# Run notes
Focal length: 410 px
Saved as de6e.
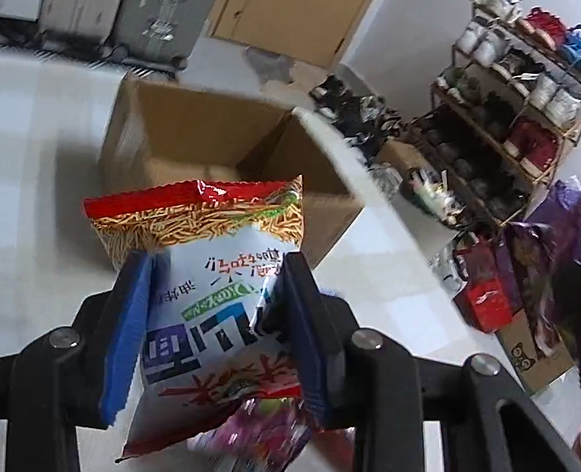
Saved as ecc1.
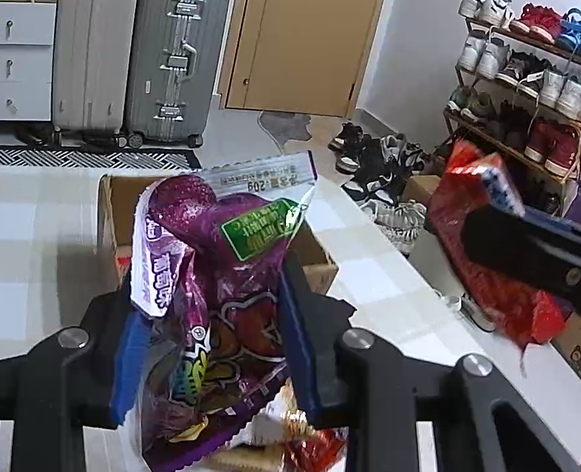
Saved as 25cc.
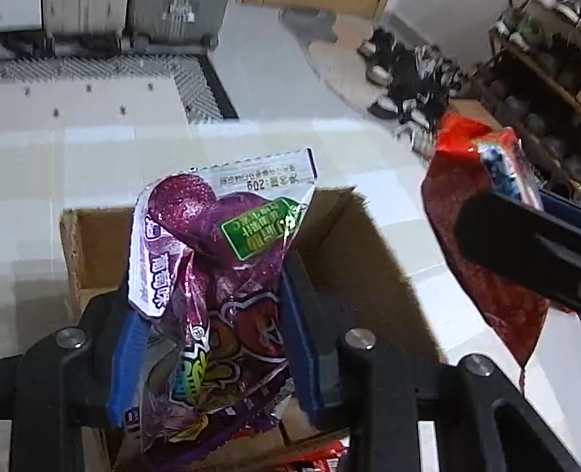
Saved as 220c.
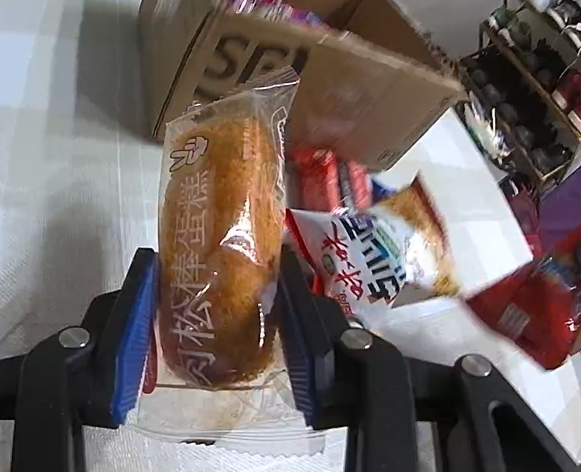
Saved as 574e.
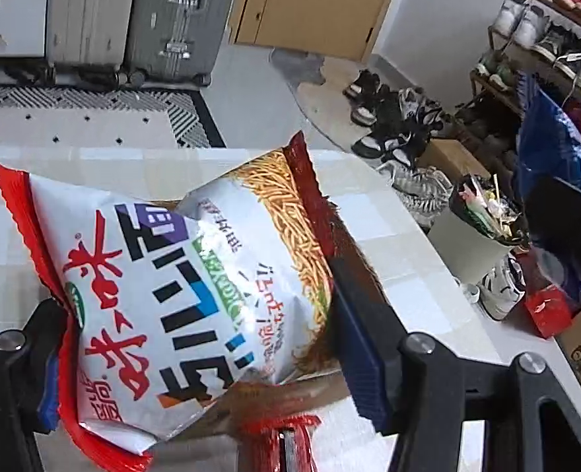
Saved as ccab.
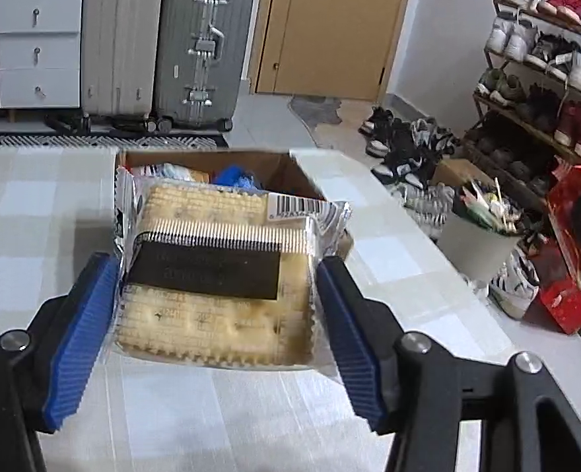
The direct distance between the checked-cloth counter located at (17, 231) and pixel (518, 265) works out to 166.6 cm.
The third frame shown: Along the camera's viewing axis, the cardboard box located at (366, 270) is 32.5 cm out.
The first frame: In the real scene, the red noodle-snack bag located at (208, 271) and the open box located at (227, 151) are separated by 43.4 cm, point to point.
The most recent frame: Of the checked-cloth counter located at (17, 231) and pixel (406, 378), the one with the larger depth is the checked-cloth counter located at (17, 231).
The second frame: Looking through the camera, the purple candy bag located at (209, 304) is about 11.9 cm away.
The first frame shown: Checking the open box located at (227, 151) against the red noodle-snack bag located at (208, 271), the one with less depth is the red noodle-snack bag.
